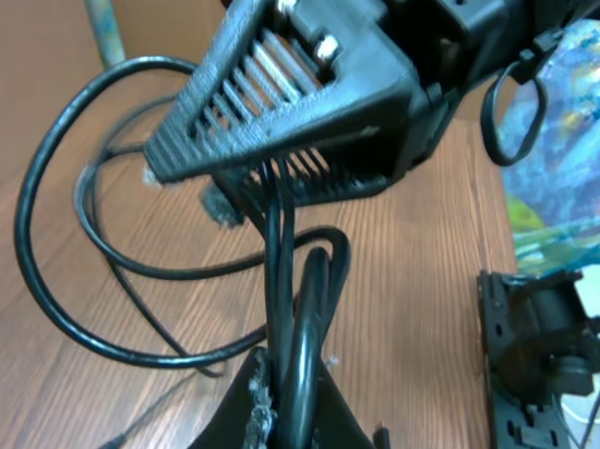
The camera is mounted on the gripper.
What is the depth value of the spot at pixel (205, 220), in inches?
24.3 in.
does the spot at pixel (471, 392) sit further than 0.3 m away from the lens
Yes.
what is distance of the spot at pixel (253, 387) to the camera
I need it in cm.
7.3 cm.
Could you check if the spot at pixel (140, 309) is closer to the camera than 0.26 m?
No.
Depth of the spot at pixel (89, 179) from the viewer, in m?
0.664 m.
